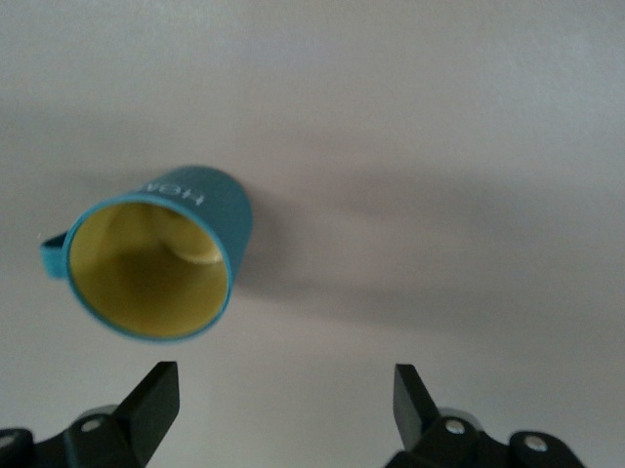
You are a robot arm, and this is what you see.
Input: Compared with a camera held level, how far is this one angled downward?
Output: around 70 degrees
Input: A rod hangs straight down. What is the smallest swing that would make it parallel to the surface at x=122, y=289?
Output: around 12 degrees
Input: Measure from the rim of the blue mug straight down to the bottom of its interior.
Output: around 85 millimeters
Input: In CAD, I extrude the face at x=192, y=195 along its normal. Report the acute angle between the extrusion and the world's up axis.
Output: around 85 degrees
